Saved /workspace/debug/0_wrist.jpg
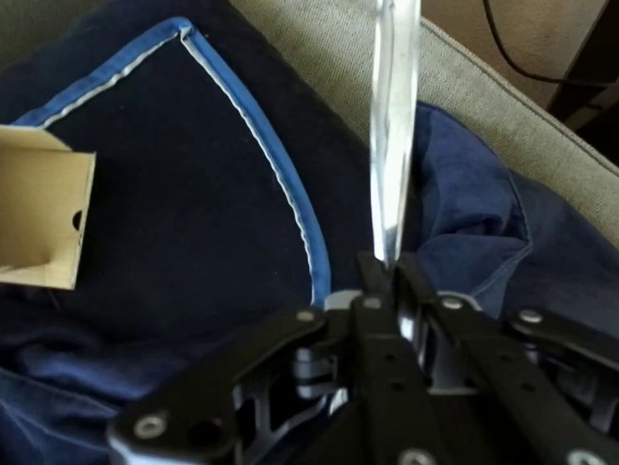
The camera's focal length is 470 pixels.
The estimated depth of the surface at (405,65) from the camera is 153mm.
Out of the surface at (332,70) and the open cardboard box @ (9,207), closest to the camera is the open cardboard box @ (9,207).
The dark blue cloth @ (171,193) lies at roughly 316mm from the camera.
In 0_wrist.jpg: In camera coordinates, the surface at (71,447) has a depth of 260mm.
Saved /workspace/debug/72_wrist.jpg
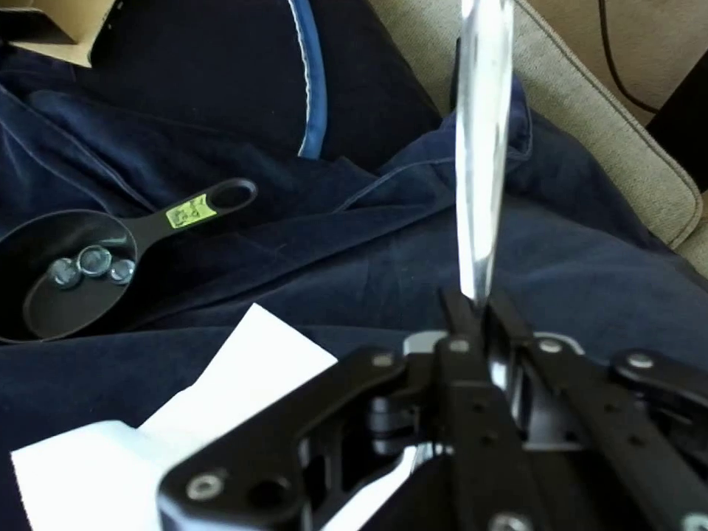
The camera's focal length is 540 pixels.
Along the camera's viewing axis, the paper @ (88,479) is 264mm out.
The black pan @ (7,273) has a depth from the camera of 326mm.
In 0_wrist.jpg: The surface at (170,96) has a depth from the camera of 345mm.
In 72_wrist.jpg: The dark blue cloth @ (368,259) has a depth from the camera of 343mm.
